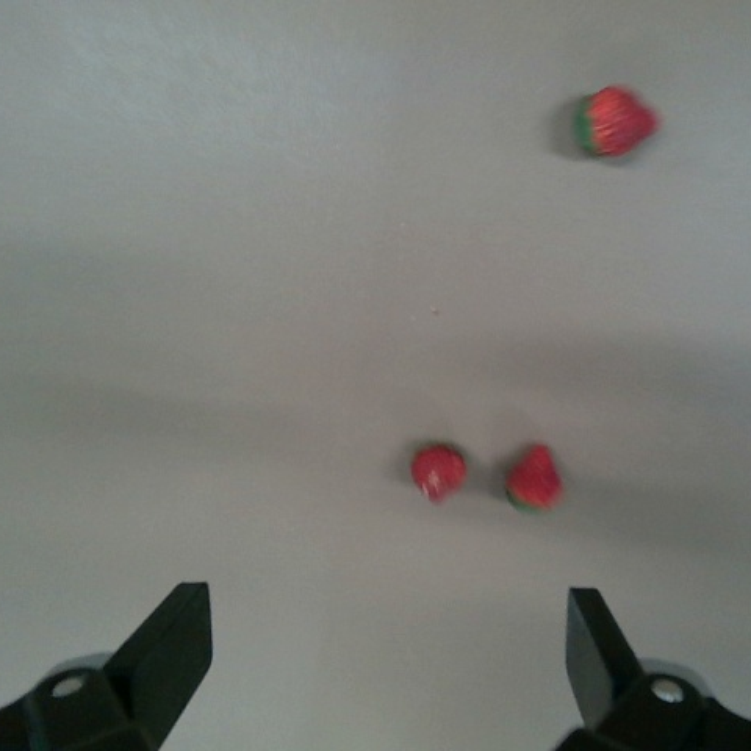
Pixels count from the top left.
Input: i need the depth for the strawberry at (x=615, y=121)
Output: about 0.289 m
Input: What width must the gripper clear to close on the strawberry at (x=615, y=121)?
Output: about 0.034 m
